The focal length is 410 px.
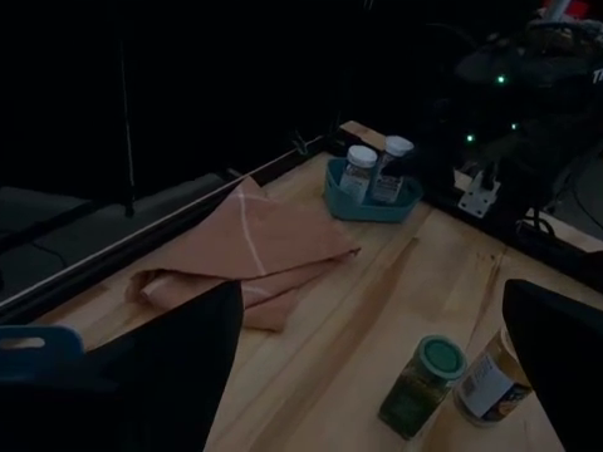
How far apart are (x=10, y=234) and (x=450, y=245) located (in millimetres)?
1681

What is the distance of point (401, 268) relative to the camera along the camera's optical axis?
59.3 cm

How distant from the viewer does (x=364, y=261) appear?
1.937ft

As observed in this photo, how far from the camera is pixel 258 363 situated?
0.43m

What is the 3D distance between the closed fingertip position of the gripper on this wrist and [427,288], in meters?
0.50

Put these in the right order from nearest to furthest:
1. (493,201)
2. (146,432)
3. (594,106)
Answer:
1. (146,432)
2. (594,106)
3. (493,201)

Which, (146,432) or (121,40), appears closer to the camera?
(146,432)

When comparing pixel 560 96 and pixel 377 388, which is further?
pixel 560 96

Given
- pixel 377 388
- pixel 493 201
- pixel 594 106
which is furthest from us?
pixel 493 201

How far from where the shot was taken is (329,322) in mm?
492

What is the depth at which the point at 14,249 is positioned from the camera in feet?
5.25

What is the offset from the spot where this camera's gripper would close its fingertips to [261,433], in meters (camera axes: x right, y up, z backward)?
(-0.056, -0.172, -0.269)

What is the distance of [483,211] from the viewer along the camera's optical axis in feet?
2.34

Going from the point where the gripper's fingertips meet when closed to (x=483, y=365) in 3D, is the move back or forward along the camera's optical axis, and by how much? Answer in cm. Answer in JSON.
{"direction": "forward", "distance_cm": 27.7}

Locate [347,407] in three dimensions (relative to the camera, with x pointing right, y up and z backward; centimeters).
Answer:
(4.7, -18.6, -41.0)

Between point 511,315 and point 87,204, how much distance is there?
79.54 inches

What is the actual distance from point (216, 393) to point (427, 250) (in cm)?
58.9

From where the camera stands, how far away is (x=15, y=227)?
5.528ft

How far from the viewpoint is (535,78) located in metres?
0.49

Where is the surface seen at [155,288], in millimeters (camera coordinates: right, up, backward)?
(-156, -67, -451)

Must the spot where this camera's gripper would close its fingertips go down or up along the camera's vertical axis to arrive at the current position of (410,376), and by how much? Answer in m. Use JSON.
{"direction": "down", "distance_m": 0.114}

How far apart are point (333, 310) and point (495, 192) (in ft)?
1.43

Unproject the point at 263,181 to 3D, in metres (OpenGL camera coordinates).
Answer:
(-0.062, 0.074, -0.685)

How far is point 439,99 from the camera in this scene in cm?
53.9

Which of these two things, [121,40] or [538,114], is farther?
[121,40]

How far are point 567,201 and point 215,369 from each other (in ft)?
11.24

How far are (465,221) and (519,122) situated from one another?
23.4 centimetres
